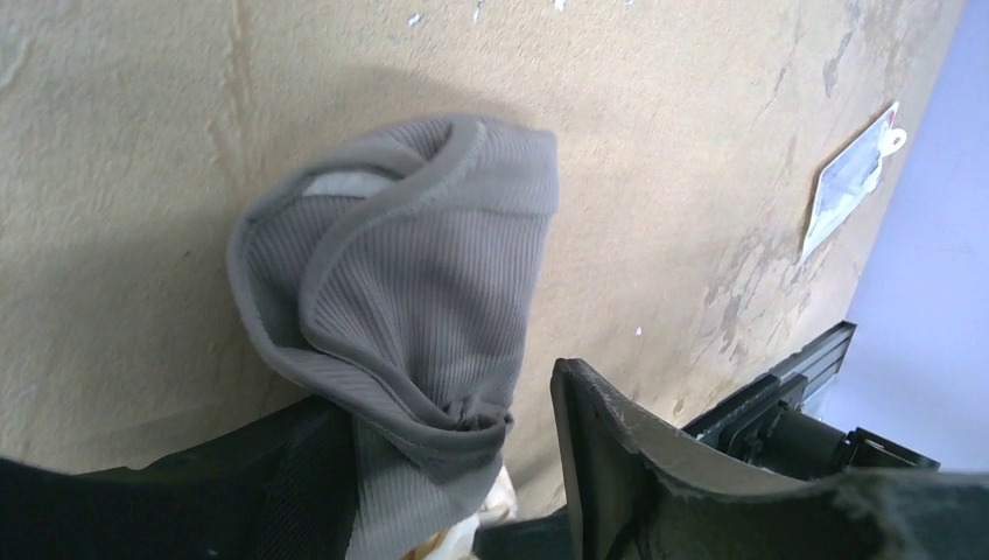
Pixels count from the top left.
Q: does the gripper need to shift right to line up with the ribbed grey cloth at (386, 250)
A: no
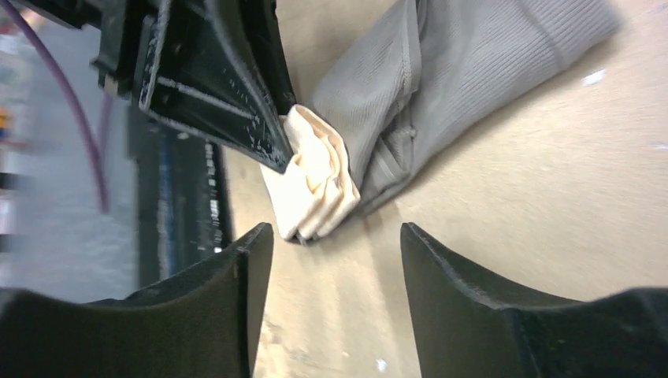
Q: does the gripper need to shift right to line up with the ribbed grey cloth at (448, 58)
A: yes
